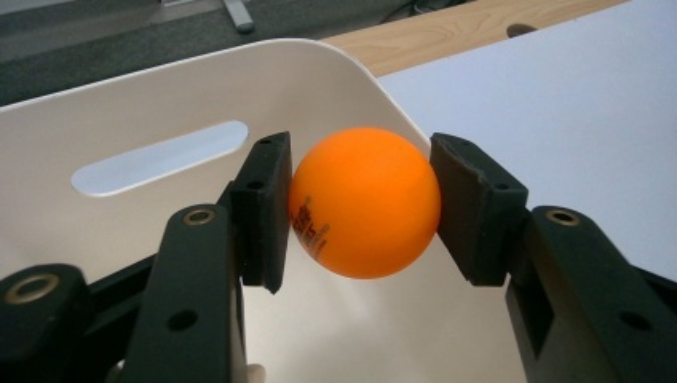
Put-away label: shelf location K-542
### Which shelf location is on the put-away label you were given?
K-542

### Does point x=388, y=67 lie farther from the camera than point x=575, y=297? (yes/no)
Yes

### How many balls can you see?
Just one.

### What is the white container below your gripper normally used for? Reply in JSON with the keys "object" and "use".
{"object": "white bin", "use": "holding and carrying things"}

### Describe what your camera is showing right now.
An orange ball with dark printing on it is held between two black gripper fingers over a white plastic bin with a slot in its side.

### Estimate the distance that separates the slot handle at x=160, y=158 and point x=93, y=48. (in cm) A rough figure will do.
139 centimetres

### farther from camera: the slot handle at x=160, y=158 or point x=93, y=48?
Point x=93, y=48

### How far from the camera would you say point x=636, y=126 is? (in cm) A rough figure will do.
35 centimetres

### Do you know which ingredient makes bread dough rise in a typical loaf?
Yes, yeast.

